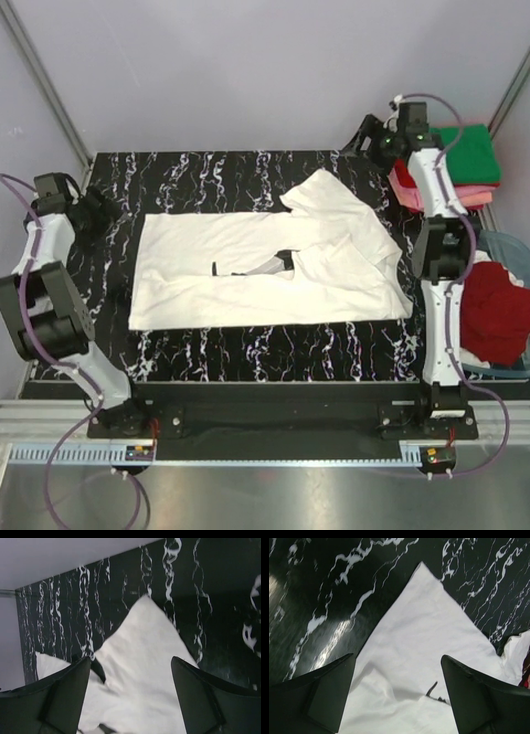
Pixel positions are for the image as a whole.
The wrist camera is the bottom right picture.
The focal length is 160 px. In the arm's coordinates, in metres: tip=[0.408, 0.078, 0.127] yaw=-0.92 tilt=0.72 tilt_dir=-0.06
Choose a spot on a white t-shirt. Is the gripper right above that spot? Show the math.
White t-shirt: at (424, 619)
Spot straight below the gripper: (363, 628)
Gap right in the picture ≈ 0.112 m
Gap up in the picture ≈ 0.004 m
Picture right, in the arm's axes = (cos(yaw), sin(yaw)) = (cos(-0.92), sin(-0.92)) = (0.606, -0.796)
Picture up, in the arm's axes = (-sin(yaw), cos(yaw)) = (0.796, 0.606)
Move = gap right × picture right + gap up × picture up = 0.112 × (0.606, -0.796) + 0.004 × (0.796, 0.606) = (0.071, -0.087) m
Goal = tip + move = (0.408, 0.078) + (0.071, -0.087) = (0.479, -0.009) m
Distance to move = √(0.071² + (-0.087)²) = 0.112 m
Lined up (within 0.02 m)? 0.112 ≥ 0.02, so no
